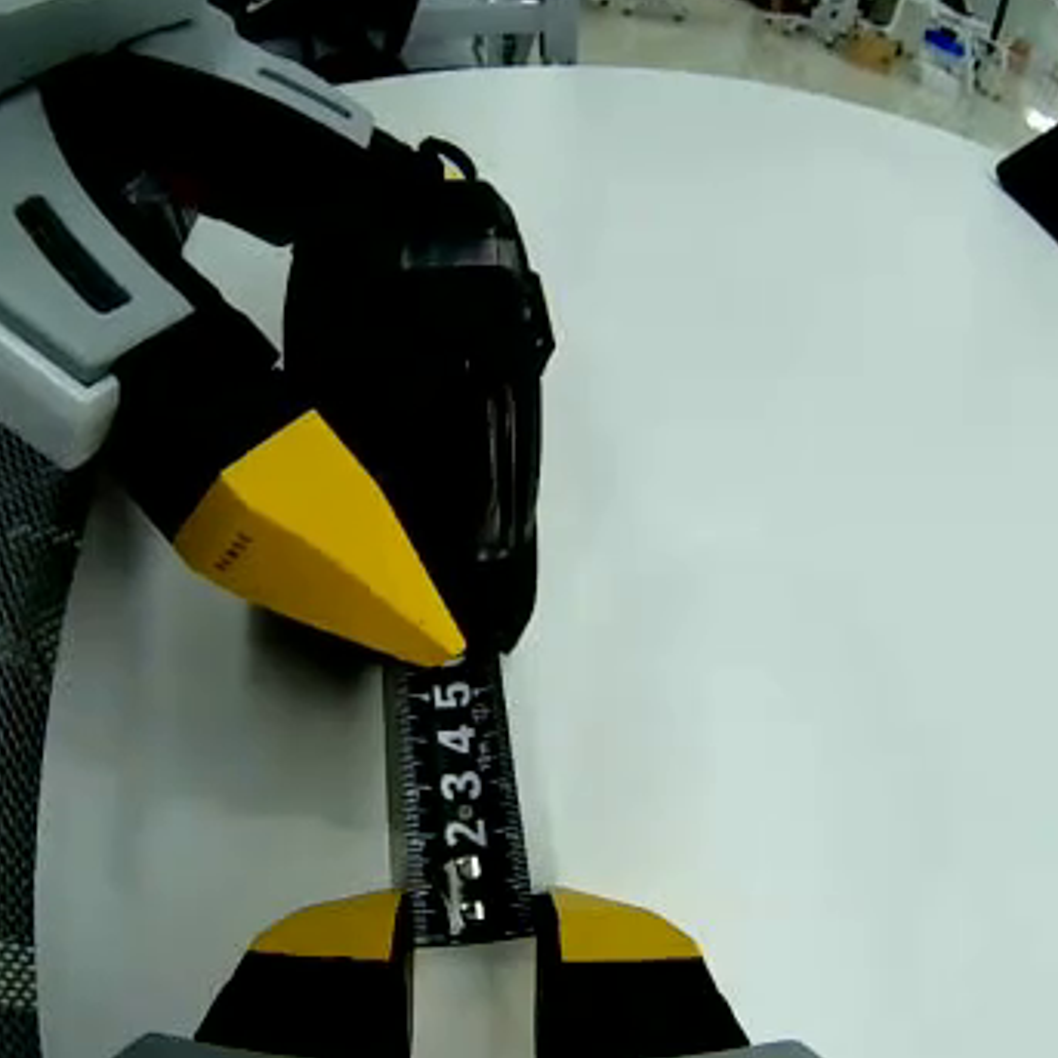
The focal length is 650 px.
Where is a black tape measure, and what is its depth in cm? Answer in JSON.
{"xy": [458, 818], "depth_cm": 11.2}
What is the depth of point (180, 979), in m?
0.11
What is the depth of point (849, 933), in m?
0.11
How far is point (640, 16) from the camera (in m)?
2.15
